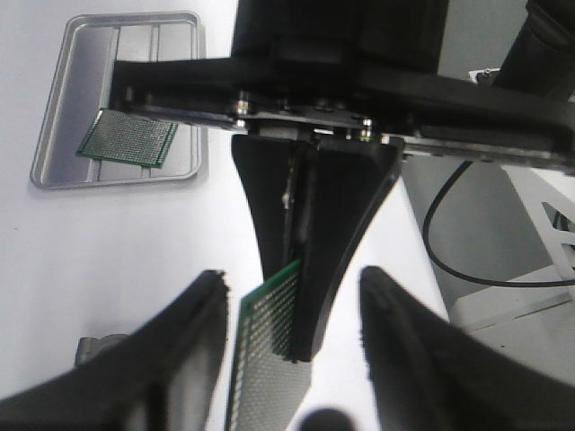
1. depth from camera for the board at (265, 360)
Report lengths in centimetres. Leave out the unit.
12.3
2. What distance separates pixel (264, 334) from the camera, in centimetres? Leave out the unit.
11.7
3. From this vantage point, how far off is pixel (530, 21), in centimetres? Leave out the unit.
38.5
